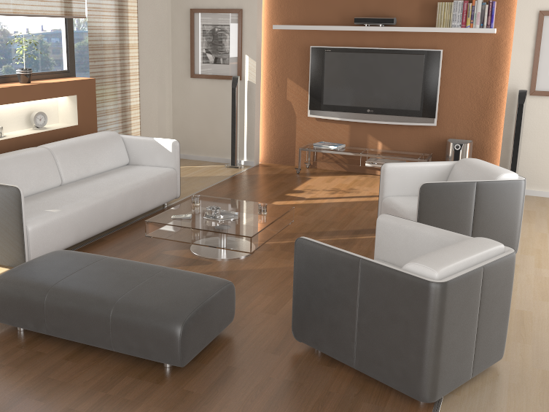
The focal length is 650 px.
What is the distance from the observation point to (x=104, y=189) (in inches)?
218

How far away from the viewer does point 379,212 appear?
18.5 feet

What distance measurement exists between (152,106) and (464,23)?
3.90m

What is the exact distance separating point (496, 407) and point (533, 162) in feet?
15.2

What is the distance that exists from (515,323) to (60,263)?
283 centimetres

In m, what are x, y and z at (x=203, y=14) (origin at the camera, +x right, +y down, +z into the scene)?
(-0.92, -2.47, 8.22)

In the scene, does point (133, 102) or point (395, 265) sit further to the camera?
point (133, 102)

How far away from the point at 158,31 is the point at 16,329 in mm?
5276

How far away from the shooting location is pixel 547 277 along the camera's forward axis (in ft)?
16.0

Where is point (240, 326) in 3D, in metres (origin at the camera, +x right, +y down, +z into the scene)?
(-0.21, 0.73, 3.94)

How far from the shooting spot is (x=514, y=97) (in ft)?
23.4

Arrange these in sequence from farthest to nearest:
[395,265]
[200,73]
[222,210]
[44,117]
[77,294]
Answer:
[200,73], [44,117], [222,210], [395,265], [77,294]

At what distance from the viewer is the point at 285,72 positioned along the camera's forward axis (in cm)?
828

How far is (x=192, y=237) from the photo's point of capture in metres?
4.98

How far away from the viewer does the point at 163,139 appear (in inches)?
254

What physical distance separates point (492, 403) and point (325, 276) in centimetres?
101

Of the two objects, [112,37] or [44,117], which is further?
[112,37]

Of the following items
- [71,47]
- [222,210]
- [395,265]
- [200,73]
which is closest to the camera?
[395,265]

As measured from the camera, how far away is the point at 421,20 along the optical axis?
752cm

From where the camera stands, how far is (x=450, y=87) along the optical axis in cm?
758

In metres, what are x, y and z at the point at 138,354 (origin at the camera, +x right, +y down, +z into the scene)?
(-0.71, 0.78, 3.39)

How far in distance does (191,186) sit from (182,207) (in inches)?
78.2

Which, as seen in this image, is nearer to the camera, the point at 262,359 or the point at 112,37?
the point at 262,359
